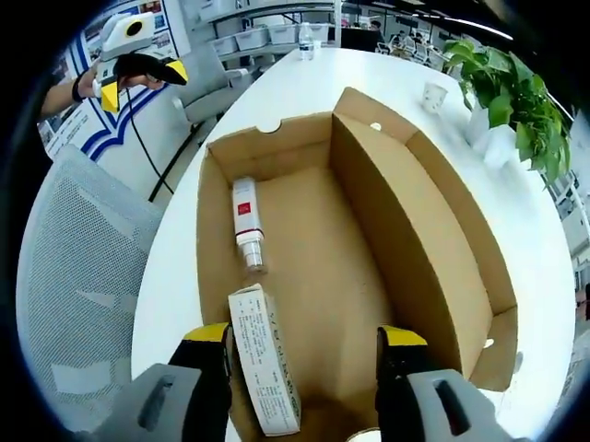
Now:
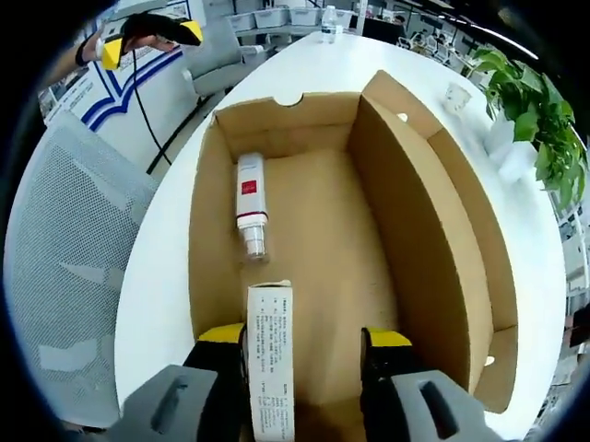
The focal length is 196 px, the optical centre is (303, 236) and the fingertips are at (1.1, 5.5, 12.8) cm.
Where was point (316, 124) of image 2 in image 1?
[297, 146]
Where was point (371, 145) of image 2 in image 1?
[347, 159]
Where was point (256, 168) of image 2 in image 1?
[249, 191]
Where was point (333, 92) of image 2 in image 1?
[308, 114]
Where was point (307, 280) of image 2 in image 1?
[303, 285]
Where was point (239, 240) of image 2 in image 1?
[239, 256]
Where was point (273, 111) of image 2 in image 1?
[257, 139]
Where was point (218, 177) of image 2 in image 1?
[217, 201]
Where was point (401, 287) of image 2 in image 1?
[390, 285]
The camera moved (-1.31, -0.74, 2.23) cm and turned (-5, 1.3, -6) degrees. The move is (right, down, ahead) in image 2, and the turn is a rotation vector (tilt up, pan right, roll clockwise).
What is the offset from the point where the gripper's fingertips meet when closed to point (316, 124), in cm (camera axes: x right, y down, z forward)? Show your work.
Match in image 1: (297, 146)
Lens distortion: too large to triangulate
Depth: about 18.6 cm
Right of the camera: about 1.4 cm
Down from the camera: about -12.1 cm
Offset = (right, down, depth) - fingertips = (1.4, -12.1, 18.6) - (1.1, 5.5, 12.8) = (0.3, -17.6, 5.8) cm
Is that point where the fingertips would close? no
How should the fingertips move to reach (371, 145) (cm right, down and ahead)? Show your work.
Match in image 1: (347, 159)
Lens distortion: too large to triangulate
Depth: about 17.3 cm
Right of the camera: about 6.8 cm
Down from the camera: about -9.3 cm
Offset = (right, down, depth) - fingertips = (6.8, -9.3, 17.3) - (1.1, 5.5, 12.8) = (5.7, -14.8, 4.5) cm
Is that point where the fingertips would close? no
